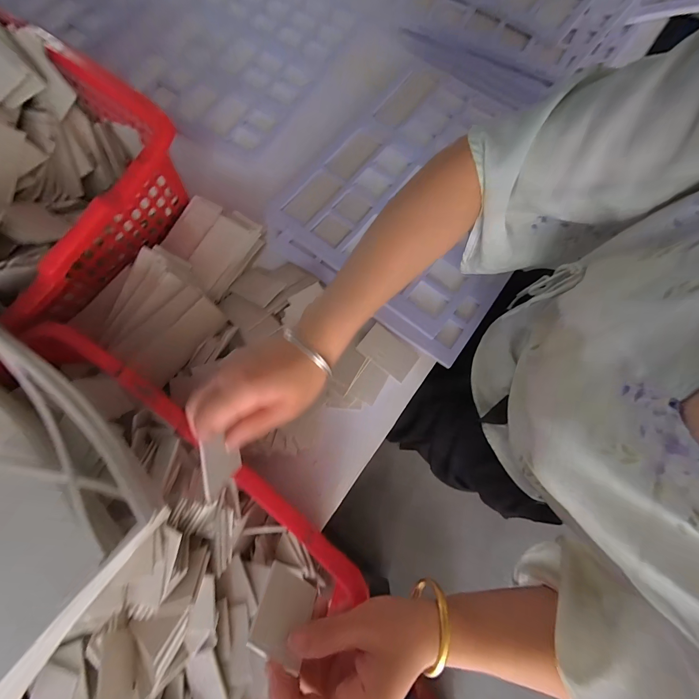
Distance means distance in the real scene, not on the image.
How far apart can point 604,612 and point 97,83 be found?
0.820 metres

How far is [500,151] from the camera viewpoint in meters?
0.253

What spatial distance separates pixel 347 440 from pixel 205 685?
286mm

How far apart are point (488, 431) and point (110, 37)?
1.012m

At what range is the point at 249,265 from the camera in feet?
1.822

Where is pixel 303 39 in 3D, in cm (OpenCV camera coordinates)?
(-9.3, -62.9, 66.2)

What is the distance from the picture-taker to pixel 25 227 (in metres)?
0.427

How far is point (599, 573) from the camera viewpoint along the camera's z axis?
1.059 feet

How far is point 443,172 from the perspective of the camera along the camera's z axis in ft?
0.896

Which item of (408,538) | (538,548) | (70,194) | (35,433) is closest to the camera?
(35,433)

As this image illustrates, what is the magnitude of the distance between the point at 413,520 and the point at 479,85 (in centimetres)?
130.0

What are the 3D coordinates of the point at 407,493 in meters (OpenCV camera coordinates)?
(0.219, 0.546, 1.238)

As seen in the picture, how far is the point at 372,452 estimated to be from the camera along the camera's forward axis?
48.8 cm

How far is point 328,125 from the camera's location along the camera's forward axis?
0.593m

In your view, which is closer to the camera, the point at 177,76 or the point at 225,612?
the point at 225,612

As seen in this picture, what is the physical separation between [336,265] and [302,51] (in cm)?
49.2

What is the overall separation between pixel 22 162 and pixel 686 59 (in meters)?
0.675

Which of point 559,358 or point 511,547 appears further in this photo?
point 511,547

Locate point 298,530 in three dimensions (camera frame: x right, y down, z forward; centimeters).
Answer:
(-4.8, 17.2, 30.9)

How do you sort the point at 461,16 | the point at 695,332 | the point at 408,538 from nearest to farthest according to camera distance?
the point at 695,332
the point at 461,16
the point at 408,538

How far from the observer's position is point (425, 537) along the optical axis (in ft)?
4.024

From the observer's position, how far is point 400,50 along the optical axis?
648mm

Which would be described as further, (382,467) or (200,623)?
(382,467)
